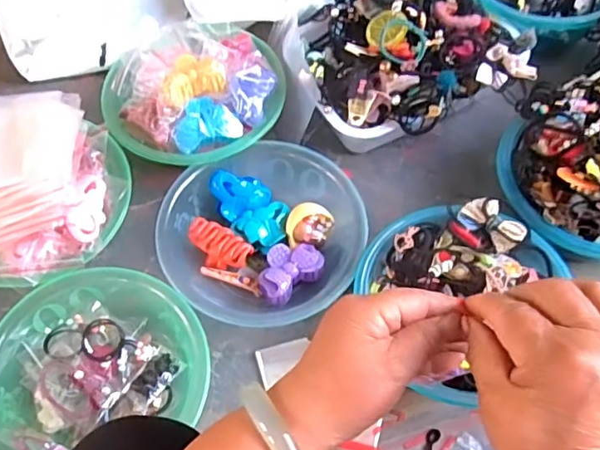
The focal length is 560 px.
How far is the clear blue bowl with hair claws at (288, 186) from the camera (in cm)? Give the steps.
Edge pixels: (153, 235), (368, 235)
True size ≈ 25.9 cm
Size in pixels = 368 - 153 = 215 px
Depth = focal length × true size / size in pixels = 560 × 25.9 / 215 = 67.5 cm
